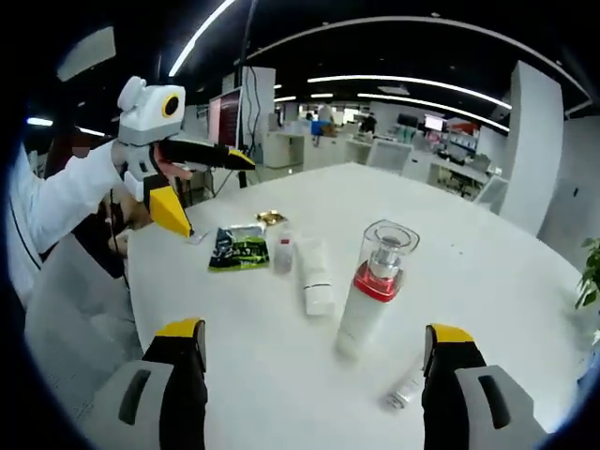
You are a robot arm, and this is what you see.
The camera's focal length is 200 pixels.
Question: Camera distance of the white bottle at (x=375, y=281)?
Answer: 14.4 centimeters

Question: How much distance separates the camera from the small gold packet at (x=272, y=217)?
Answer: 49.7 centimeters

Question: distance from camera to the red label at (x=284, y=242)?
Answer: 36.2 centimeters

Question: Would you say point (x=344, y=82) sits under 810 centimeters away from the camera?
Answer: yep

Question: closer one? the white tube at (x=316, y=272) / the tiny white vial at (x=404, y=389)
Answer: the tiny white vial

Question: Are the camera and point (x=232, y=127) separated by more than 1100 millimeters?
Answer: nope

